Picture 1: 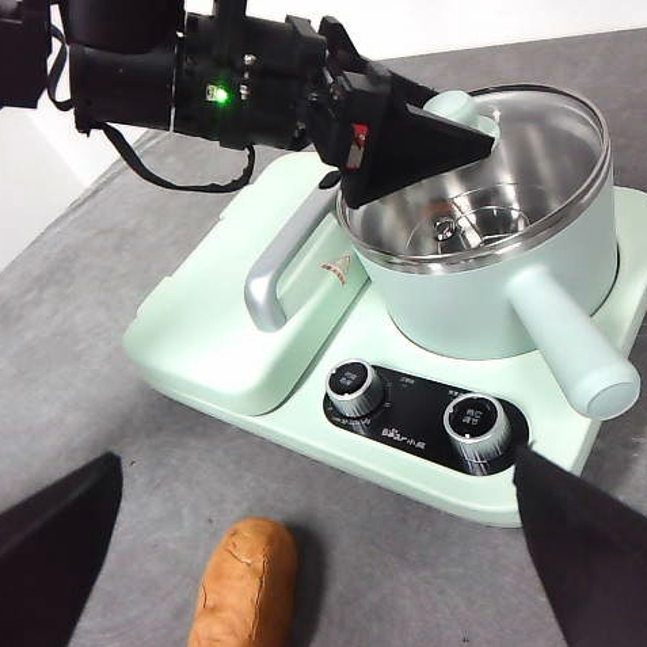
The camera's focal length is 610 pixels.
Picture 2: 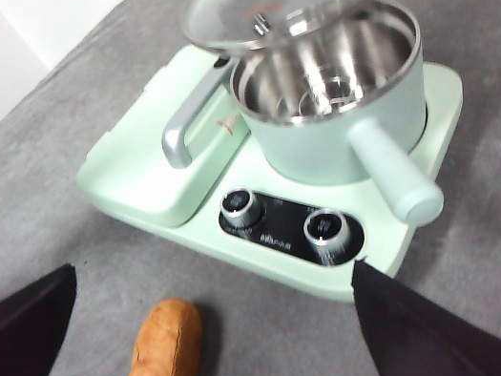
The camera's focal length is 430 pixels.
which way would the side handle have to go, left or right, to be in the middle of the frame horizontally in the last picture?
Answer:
right
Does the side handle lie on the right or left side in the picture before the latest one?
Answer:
right
